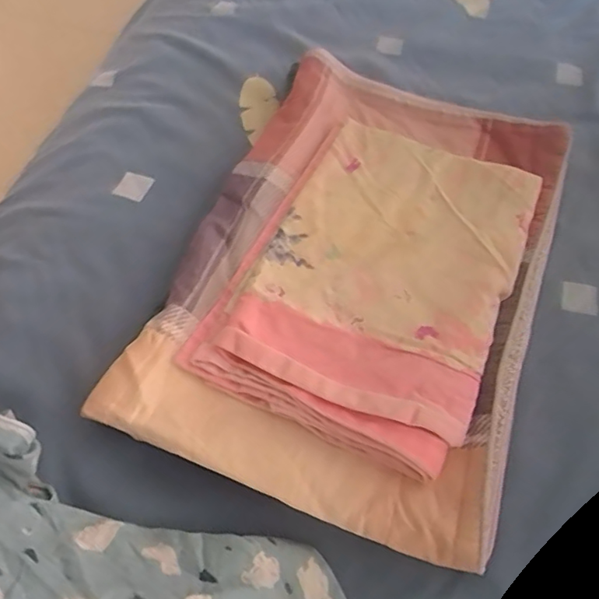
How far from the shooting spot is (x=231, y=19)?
2.165 ft

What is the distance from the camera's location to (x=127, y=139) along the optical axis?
0.553 meters

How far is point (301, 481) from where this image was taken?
339mm

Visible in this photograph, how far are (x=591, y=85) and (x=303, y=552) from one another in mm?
556

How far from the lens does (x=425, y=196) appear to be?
1.499 feet

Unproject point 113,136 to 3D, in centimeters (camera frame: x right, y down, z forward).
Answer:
(-19.0, -16.6, 55.3)

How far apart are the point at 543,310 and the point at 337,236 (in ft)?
0.601

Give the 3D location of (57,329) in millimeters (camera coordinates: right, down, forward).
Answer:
(-191, 24, 430)

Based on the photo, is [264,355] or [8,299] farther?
[8,299]

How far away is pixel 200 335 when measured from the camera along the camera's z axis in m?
0.397

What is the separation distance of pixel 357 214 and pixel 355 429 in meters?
0.188

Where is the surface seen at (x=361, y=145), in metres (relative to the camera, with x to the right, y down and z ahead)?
(0.056, -0.139, 0.494)

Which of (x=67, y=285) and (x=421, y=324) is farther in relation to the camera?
(x=67, y=285)

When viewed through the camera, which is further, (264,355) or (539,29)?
(539,29)

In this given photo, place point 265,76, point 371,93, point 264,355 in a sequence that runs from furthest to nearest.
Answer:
1. point 265,76
2. point 371,93
3. point 264,355

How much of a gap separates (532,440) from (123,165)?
435 millimetres

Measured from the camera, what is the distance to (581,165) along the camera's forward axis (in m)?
0.528

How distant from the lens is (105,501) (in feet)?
1.187

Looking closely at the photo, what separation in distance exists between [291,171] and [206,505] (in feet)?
0.923

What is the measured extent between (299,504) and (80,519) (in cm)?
13.0

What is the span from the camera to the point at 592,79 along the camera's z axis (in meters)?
0.594

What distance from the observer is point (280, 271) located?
0.417 m

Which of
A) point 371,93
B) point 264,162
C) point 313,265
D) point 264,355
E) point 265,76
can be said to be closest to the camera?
point 264,355
